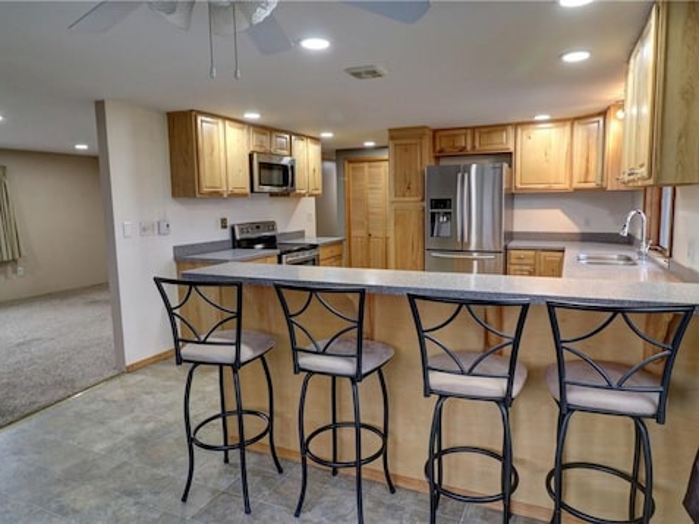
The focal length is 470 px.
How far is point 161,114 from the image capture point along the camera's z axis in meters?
4.24

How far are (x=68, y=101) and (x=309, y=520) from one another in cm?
355

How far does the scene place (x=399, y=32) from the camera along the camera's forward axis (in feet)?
7.41

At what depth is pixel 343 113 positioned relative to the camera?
4327mm

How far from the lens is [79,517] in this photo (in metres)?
2.18

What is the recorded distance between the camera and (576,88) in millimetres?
3360

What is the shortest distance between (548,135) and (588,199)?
32.9 inches

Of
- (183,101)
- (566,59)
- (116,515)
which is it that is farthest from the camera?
(183,101)

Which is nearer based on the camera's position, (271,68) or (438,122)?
(271,68)

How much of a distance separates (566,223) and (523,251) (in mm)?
788

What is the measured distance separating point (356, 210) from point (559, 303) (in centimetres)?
575

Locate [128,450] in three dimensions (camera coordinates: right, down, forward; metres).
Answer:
(-1.23, 1.05, 2.74)

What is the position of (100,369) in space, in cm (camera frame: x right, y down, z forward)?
(-206, 89, 408)

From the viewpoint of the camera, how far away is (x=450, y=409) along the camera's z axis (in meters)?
2.10

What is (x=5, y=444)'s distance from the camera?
2887 mm

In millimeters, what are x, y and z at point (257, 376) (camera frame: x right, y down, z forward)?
(-491, 621, 2593)

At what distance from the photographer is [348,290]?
180 centimetres

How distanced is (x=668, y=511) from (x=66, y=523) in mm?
2498

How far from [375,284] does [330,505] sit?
41.2 inches

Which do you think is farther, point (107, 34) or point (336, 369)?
point (107, 34)

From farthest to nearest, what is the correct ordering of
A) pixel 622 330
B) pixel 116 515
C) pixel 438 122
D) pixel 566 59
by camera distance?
pixel 438 122, pixel 566 59, pixel 116 515, pixel 622 330

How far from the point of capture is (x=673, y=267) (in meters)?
2.88

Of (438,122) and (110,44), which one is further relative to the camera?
(438,122)
